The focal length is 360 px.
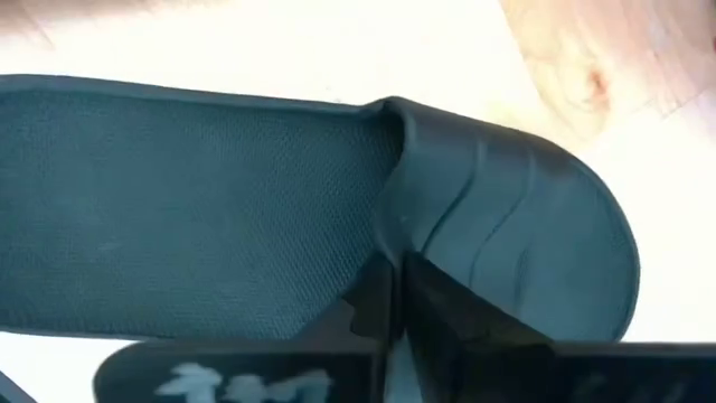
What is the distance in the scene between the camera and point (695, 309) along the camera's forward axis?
176 mm

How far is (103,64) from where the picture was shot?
0.380 feet

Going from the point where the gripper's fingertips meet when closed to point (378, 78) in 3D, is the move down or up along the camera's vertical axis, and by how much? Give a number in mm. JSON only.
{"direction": "up", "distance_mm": 64}

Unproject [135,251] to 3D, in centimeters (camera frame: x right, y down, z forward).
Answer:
(-7.6, 1.6, 12.2)

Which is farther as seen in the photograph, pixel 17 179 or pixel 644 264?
pixel 644 264

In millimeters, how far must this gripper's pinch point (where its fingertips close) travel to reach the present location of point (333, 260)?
29

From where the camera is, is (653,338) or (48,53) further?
(653,338)

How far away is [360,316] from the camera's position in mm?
65

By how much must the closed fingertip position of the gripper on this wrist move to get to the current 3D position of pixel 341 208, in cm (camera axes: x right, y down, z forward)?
(-1.7, -1.7, 1.9)

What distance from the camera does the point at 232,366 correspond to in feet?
0.11

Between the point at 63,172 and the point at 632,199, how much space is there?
0.22 meters

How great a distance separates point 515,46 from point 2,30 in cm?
17.0

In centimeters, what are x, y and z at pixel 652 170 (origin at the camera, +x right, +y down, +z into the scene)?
(12.8, -1.4, 15.5)

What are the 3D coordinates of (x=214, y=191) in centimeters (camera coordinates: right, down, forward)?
(-4.9, -0.4, 12.2)

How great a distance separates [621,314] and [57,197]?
222 mm

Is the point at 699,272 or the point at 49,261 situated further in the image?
the point at 699,272

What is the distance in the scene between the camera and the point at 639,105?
14.8cm

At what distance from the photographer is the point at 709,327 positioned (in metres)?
0.18

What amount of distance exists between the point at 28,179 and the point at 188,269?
56 millimetres

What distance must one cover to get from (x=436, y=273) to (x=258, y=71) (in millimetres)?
91

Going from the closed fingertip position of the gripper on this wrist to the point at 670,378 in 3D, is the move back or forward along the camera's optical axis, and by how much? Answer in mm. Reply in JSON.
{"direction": "back", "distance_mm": 75}

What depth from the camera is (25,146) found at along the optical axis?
112 mm

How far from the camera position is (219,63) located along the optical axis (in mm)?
122

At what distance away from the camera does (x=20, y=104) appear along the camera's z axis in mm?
109

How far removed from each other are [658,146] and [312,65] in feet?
0.49
